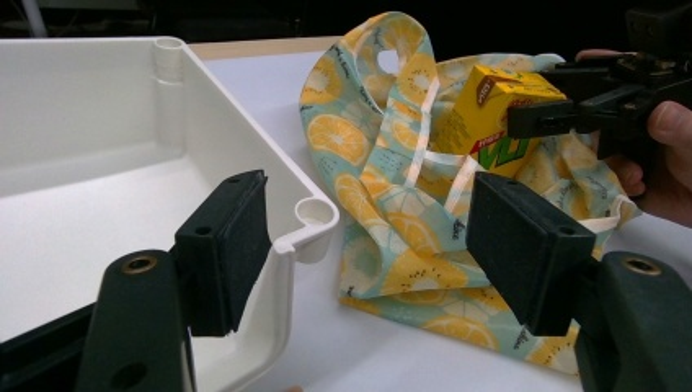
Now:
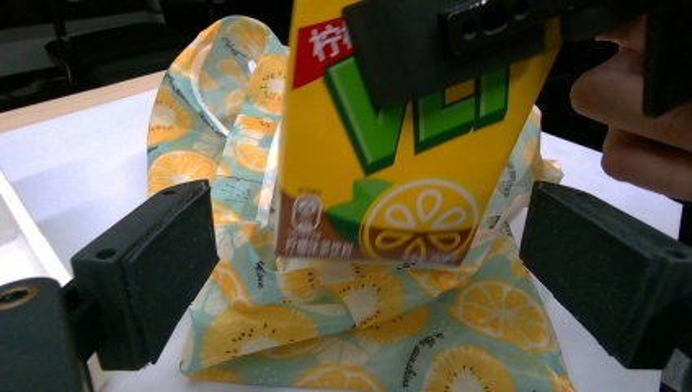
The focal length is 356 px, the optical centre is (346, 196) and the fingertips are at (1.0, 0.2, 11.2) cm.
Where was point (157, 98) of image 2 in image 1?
[317, 65]
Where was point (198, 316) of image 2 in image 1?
[385, 251]
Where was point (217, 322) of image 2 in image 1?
[400, 259]
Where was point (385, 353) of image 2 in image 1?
[504, 317]
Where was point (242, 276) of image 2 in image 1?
[433, 228]
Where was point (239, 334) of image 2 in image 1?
[414, 272]
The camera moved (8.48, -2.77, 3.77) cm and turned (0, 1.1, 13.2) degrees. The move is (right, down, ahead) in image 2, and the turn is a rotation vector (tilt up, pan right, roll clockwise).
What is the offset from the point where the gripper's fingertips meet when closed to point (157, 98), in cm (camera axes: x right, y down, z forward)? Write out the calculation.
In image 1: (317, 65)
Lens distortion: small
Corrected for the turn = (317, 65) rotated by (0, -1.1, -13.2) degrees = (281, 76)
Parallax in x = 281 − 157 = 124 px
Pixels from centre = 281 − 346 = -65 px
Depth = (focal length × move right − pixels from centre × move ahead) ÷ parallax = (356 × 8.48 − (-65) × 3.77) ÷ 124 = (3018.88 − (-245.05)) ÷ 124 = 3263.93 ÷ 124 = 26.3 cm
Right of the camera = (x − centre x) × depth ÷ focal length = (157 − 346) × 26.3 ÷ 356 = -14.0 cm
Down from the camera = (y − centre y) × depth ÷ focal length = (98 − 196) × 26.3 ÷ 356 = -7.2 cm
Offset = (right, down, depth) − fingertips = (-14.0, -7.2, 26.3) − (1.0, 0.2, 11.2) = (-15.0, -7.4, 15.1) cm
Between the fingers? no
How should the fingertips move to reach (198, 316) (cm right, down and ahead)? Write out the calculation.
In image 1: (385, 251)
Lens distortion: small
Corrected for the turn = (385, 251) rotated by (0, -1.1, -13.2) degrees = (390, 241)
Parallax in x = 390 − 198 = 192 px
Pixels from centre = 390 − 346 = 44 px
Depth = (focal length × move right − pixels from centre × move ahead) ÷ parallax = (356 × 8.48 − 44 × 3.77) ÷ 192 = (3018.88 − 165.88) ÷ 192 = 2853 ÷ 192 = 14.9 cm
Right of the camera = (x − centre x) × depth ÷ focal length = (198 − 346) × 14.9 ÷ 356 = -6.2 cm
Down from the camera = (y − centre y) × depth ÷ focal length = (316 − 196) × 14.9 ÷ 356 = 5.0 cm
Offset = (right, down, depth) − fingertips = (-6.2, 5.0, 14.9) − (1.0, 0.2, 11.2) = (-7.2, 4.8, 3.7) cm
Between the fingers? no
